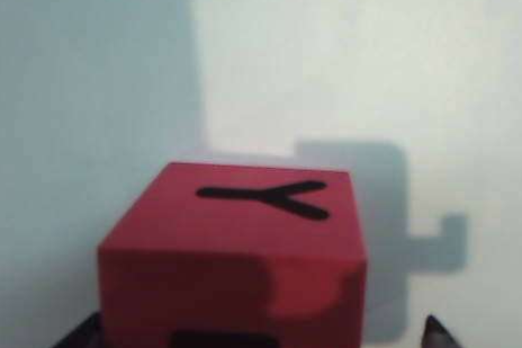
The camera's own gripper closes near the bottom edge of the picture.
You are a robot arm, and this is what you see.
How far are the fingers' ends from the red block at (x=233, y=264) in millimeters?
~17 mm
